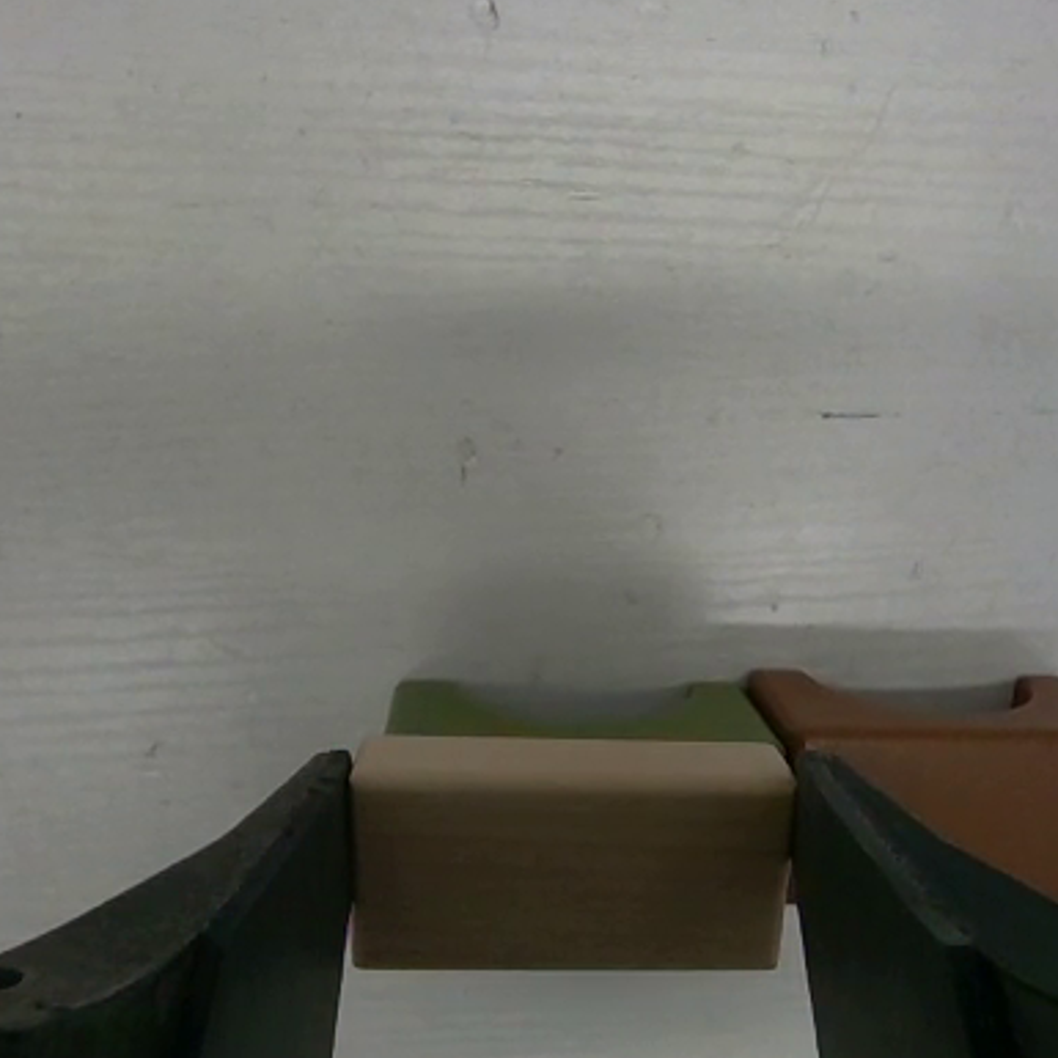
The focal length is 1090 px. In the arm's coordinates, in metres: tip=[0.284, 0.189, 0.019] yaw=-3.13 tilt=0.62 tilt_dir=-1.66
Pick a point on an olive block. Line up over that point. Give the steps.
Olive block: at (578, 704)
Going straight down, the gripper lands at: (586, 757)
Error right in the image ≈ 0.001 m
Error up in the image ≈ -0.004 m
Image right, in the arm's axes = (cos(yaw), sin(yaw)) = (cos(-3.13), sin(-3.13)) = (-1.000, -0.012)
Image up, in the arm's axes = (-sin(yaw), cos(yaw)) = (0.012, -1.000)
Move = error right × image right + error up × image up = 0.001 × (-1.000, -0.012) + (-0.004) × (0.012, -1.000) = (-0.001, 0.004) m
Target = tip + move = (0.284, 0.189) + (-0.001, 0.004) = (0.283, 0.193) m
Length of the move = √((-0.001)² + 0.004²) = 0.004 m
Already lined up (within 0.02 m)? 0.004 < 0.02, so yes
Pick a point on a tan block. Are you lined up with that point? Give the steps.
Tan block: at (567, 861)
Going straight down, the gripper lands at: (586, 757)
Error right in the image ≈ -0.003 m
Error up in the image ≈ -0.010 m
Image right, in the arm's axes = (cos(yaw), sin(yaw)) = (cos(-3.13), sin(-3.13)) = (-1.000, -0.012)
Image up, in the arm's axes = (-sin(yaw), cos(yaw)) = (0.012, -1.000)
Move = error right × image right + error up × image up = -0.003 × (-1.000, -0.012) + (-0.010) × (0.012, -1.000) = (0.003, 0.010) m
Target = tip + move = (0.284, 0.189) + (0.003, 0.010) = (0.287, 0.199) m
Length of the move = √(0.003² + 0.010²) = 0.010 m
Lined up (within 0.02 m)? 0.010 < 0.02, so yes
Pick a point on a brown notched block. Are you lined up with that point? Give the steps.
Brown notched block: at (974, 776)
Going straight down, the gripper lands at: (586, 757)
Error right in the image ≈ 0.058 m
Error up in the image ≈ -0.007 m
Image right, in the arm's axes = (cos(yaw), sin(yaw)) = (cos(-3.13), sin(-3.13)) = (-1.000, -0.012)
Image up, in the arm's axes = (-sin(yaw), cos(yaw)) = (0.012, -1.000)
Move = error right × image right + error up × image up = 0.058 × (-1.000, -0.012) + (-0.007) × (0.012, -1.000) = (-0.058, 0.006) m
Target = tip + move = (0.284, 0.189) + (-0.058, 0.006) = (0.226, 0.195) m
Length of the move = √((-0.058)² + 0.006²) = 0.058 m
Lined up (within 0.02 m)? 0.058 ≥ 0.02, so no
